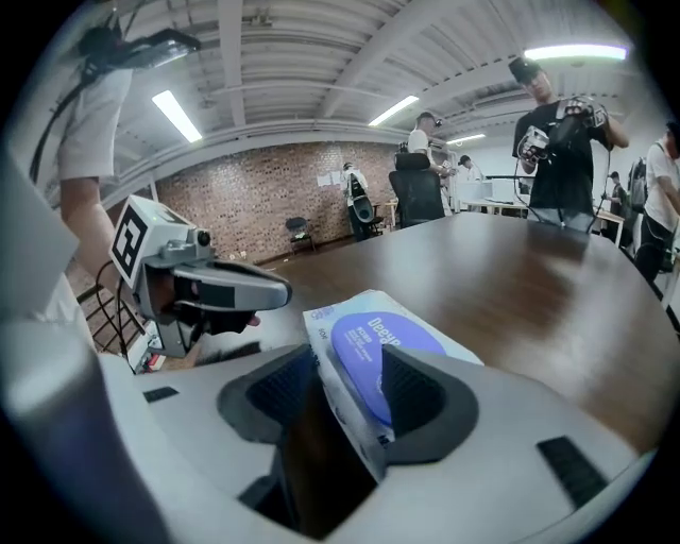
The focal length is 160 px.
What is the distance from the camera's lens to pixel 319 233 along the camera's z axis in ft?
12.197

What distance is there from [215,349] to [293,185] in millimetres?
3613

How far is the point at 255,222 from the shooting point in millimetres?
3031

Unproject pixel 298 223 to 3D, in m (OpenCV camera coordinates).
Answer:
(-0.914, -0.978, 3.384)

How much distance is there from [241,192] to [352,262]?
11.231ft

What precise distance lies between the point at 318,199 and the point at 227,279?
3.750 m

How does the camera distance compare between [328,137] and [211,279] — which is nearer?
[211,279]

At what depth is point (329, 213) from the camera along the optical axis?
369.5 cm

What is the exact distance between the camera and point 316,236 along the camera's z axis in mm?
3704

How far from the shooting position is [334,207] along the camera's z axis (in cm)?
369.7

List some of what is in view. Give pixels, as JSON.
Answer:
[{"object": "pack", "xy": [372, 329]}]

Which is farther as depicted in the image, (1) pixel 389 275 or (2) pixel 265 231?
(2) pixel 265 231

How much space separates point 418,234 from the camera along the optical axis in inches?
20.48

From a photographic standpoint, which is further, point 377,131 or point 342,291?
point 377,131

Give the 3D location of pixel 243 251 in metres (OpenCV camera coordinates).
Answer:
(-2.018, -0.356, 3.072)

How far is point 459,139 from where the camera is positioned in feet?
10.402

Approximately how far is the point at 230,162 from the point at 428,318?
388.8 cm

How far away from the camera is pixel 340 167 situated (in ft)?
11.394
